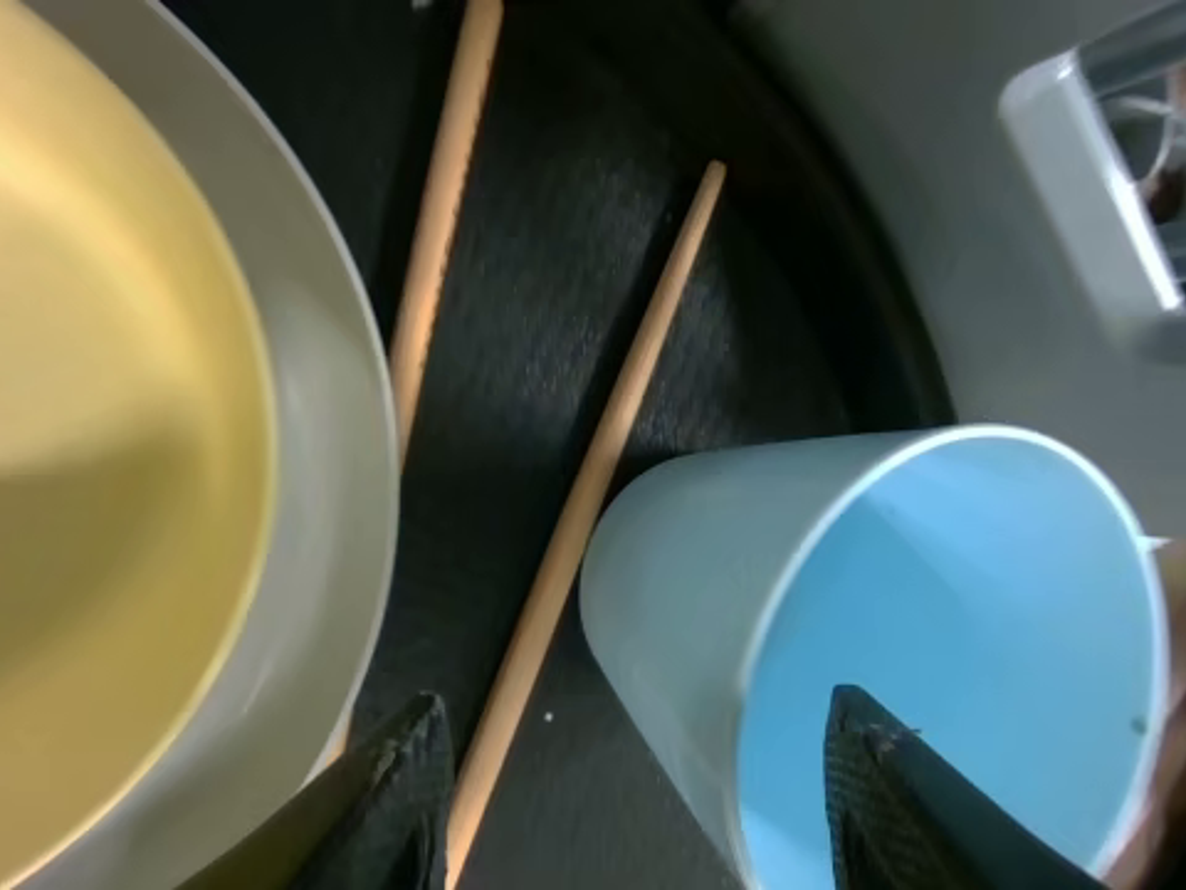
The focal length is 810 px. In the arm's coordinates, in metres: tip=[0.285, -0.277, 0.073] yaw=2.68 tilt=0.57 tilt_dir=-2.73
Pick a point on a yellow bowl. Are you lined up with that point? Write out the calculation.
Yellow bowl: pixel (63, 443)
Spot straight below the gripper: (494, 596)
Gap right in the picture: about -0.074 m
Gap up in the picture: about 0.032 m
Picture right, in the arm's axes = (cos(yaw), sin(yaw)) = (cos(2.68), sin(2.68)) = (-0.895, 0.445)
Picture up, in the arm's axes = (-sin(yaw), cos(yaw)) = (-0.445, -0.895)
Move = gap right * picture right + gap up * picture up = -0.074 * (-0.895, 0.445) + 0.032 * (-0.445, -0.895) = (0.052, -0.062) m
Target = tip + move = (0.285, -0.277) + (0.052, -0.062) = (0.337, -0.339) m
Distance to move = sqrt(0.052^2 + (-0.062)^2) = 0.081 m
Lined up (within 0.02 m)? 0.081 >= 0.02, so no
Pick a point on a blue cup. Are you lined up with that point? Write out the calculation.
Blue cup: pixel (908, 564)
Spot straight below the gripper: (494, 596)
Gap right in the picture: about 0.072 m
Gap up in the picture: about 0.010 m
Picture right, in the arm's axes = (cos(yaw), sin(yaw)) = (cos(2.68), sin(2.68)) = (-0.895, 0.445)
Picture up, in the arm's axes = (-sin(yaw), cos(yaw)) = (-0.445, -0.895)
Move = gap right * picture right + gap up * picture up = 0.072 * (-0.895, 0.445) + 0.010 * (-0.445, -0.895) = (-0.069, 0.023) m
Target = tip + move = (0.285, -0.277) + (-0.069, 0.023) = (0.216, -0.254) m
Distance to move = sqrt((-0.069)^2 + 0.023^2) = 0.073 m
Lined up (within 0.02 m)? 0.073 >= 0.02, so no
